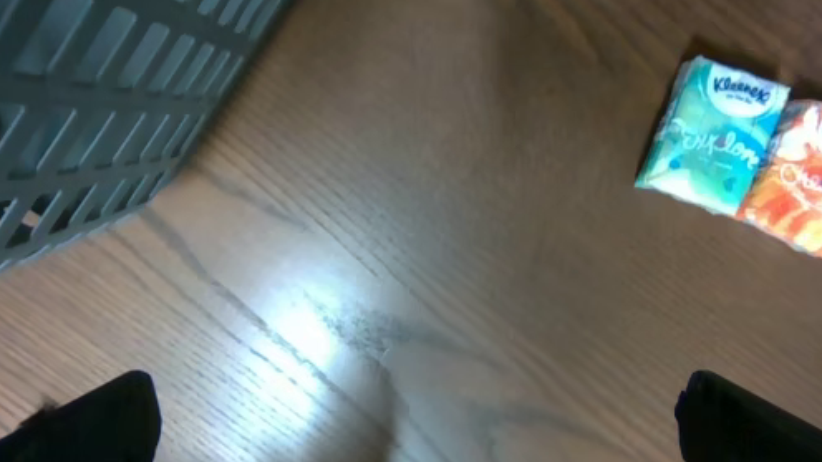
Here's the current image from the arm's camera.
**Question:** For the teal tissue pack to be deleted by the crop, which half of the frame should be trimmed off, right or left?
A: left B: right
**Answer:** B: right

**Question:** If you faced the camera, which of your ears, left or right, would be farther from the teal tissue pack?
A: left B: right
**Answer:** B: right

